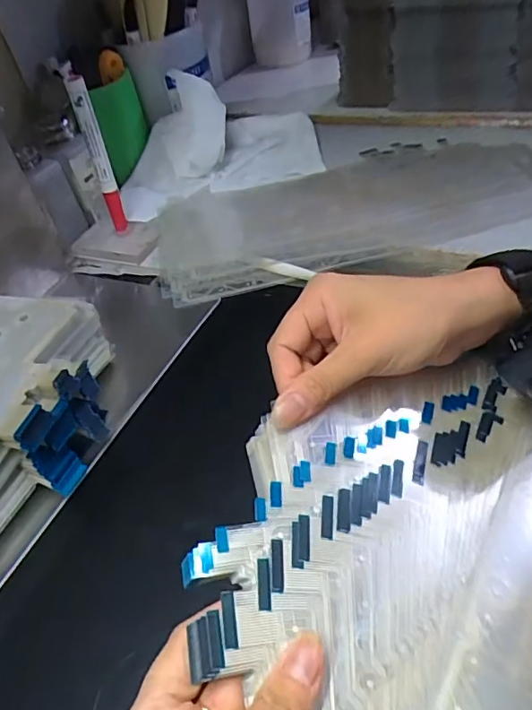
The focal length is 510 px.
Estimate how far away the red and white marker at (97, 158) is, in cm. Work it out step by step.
Opposite edges: (67, 62), (124, 231)
Actual size across the line of sight ≈ 16.7 cm
Size in pixels = √((124 − 67)² + (231 − 62)²) = 178 px
Depth = focal length × actual size / size in pixels = 510 × 16.7 / 178 = 47.8 cm
